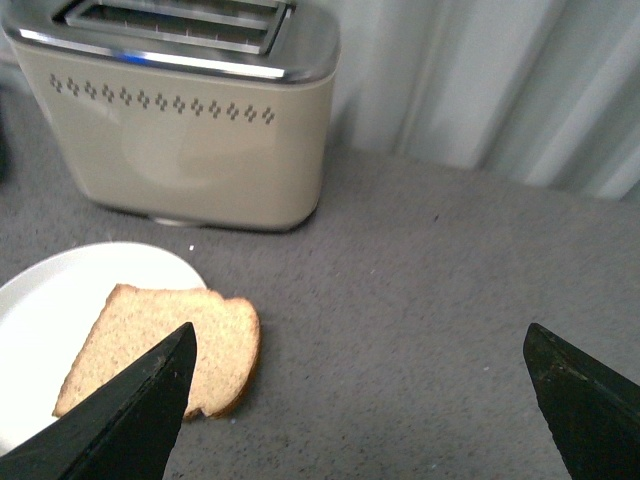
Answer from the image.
Distance from the fingertips to the toaster at (185, 107): 25.9 cm.
With respect to the gripper tips, the lateral displacement of the bread at (136, 317) is 15.4 cm to the left.
